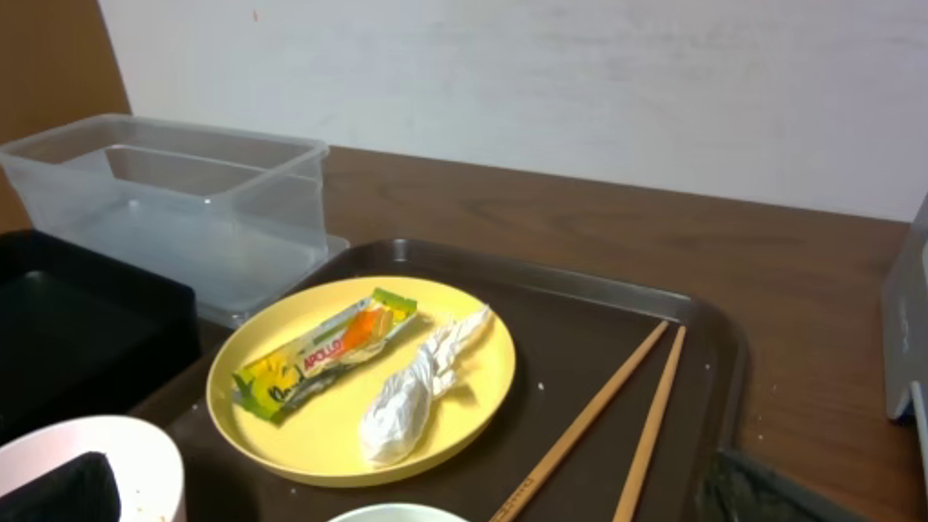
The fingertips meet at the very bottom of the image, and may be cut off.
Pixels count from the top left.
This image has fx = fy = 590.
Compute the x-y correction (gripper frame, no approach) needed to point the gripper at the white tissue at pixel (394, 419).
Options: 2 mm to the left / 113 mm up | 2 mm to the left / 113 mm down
2 mm to the left / 113 mm down
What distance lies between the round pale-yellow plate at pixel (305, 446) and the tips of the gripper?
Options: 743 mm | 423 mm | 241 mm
241 mm
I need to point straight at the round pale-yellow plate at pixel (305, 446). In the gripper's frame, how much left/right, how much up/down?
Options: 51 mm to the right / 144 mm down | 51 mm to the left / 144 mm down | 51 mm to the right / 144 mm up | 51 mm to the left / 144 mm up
51 mm to the left / 144 mm down
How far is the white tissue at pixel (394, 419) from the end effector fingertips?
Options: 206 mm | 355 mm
206 mm
